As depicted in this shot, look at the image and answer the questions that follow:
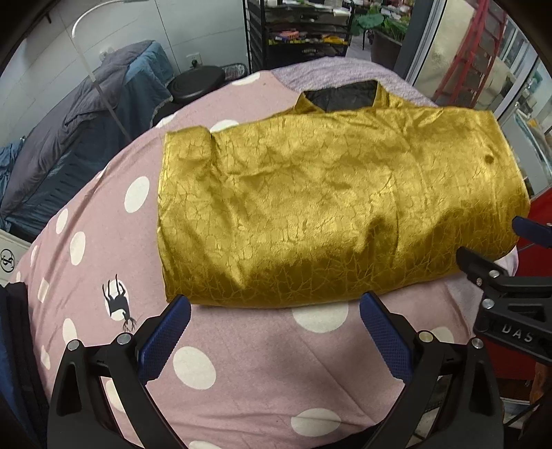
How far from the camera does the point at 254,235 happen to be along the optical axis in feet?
0.663

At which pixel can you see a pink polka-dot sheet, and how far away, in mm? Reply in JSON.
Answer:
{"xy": [241, 362], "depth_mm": 245}

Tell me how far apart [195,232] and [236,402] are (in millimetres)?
244

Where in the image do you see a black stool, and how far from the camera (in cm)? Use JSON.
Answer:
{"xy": [196, 80], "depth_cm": 83.4}

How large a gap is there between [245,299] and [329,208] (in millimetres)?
122

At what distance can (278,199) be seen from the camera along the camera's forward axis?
0.689ft

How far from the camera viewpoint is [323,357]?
23.6 cm

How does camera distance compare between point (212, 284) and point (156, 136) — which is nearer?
point (212, 284)

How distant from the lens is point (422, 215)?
0.180 metres

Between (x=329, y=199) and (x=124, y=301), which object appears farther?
(x=124, y=301)

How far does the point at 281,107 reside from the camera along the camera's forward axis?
1.155 ft

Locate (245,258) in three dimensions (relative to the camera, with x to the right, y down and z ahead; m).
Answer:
(-0.028, 0.025, 0.199)

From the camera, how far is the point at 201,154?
223 millimetres

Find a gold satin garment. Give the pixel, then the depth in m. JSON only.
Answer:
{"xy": [328, 200], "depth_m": 0.204}

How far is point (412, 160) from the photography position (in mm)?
194

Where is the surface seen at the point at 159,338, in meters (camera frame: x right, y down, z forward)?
(-0.047, 0.043, 0.069)

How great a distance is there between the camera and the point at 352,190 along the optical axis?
7.97 inches

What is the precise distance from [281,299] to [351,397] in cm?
18.7

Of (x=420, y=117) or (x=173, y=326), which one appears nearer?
(x=173, y=326)

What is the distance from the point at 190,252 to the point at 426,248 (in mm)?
243
